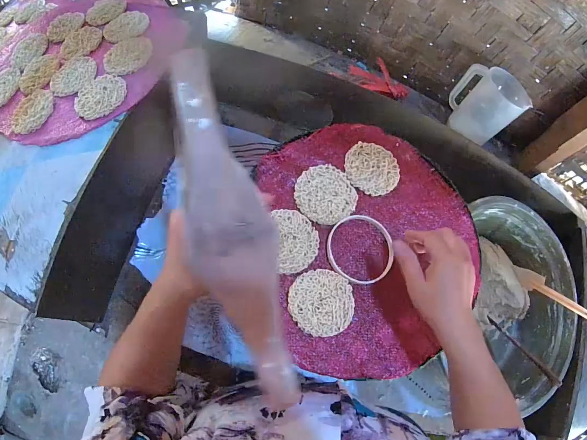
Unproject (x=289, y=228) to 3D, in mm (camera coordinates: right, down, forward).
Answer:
(-5, 10, 404)

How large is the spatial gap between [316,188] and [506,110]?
44.4 centimetres

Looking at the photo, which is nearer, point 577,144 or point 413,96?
point 577,144

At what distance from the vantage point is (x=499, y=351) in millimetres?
614

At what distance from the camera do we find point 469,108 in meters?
0.616

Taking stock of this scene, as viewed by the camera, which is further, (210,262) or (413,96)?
(413,96)

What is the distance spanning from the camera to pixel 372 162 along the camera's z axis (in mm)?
455

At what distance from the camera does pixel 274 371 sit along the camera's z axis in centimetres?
21.4

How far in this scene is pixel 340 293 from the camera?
0.387 meters

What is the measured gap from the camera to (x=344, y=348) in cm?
36.8

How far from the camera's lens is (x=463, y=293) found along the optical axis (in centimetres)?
30.3

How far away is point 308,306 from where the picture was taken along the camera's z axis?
0.373m

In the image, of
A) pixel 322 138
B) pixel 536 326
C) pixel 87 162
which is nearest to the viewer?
pixel 87 162

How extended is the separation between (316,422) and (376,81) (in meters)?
0.642

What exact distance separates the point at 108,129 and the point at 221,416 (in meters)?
0.367

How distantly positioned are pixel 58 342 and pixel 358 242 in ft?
4.513

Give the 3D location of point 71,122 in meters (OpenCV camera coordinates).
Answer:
(-0.309, -0.138, 0.369)

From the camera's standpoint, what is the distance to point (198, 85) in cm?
20.4

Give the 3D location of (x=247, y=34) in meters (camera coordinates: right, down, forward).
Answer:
(-0.107, -0.417, 0.657)

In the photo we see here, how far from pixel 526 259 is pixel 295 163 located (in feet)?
1.884

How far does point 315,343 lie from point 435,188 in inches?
11.24

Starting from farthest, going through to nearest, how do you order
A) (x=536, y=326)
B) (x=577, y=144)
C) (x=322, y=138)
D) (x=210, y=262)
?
(x=536, y=326) → (x=577, y=144) → (x=322, y=138) → (x=210, y=262)

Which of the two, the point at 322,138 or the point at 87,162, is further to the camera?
the point at 322,138
